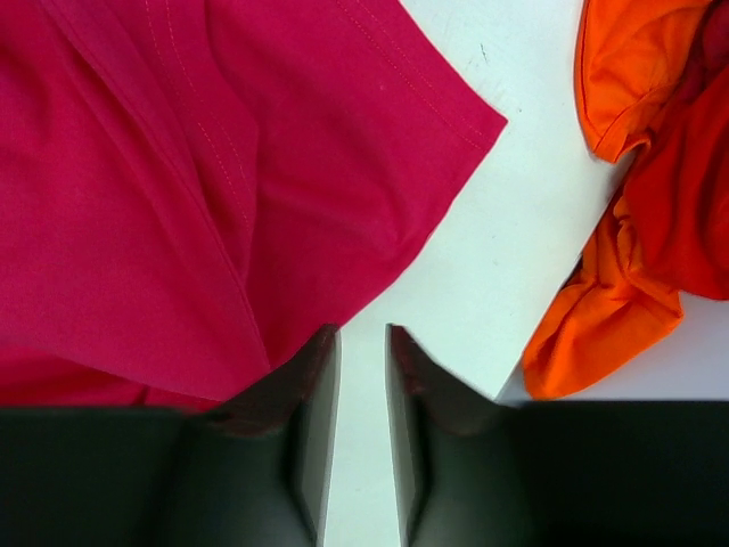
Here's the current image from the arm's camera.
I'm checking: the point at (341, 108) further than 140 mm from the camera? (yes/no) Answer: yes
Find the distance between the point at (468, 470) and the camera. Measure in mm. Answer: approximately 48 mm
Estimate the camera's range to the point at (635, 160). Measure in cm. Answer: approximately 32.9 cm
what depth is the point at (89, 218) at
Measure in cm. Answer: approximately 15.8 cm
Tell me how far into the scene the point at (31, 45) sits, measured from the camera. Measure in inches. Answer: approximately 5.9 in
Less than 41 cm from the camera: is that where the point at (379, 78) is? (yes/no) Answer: yes
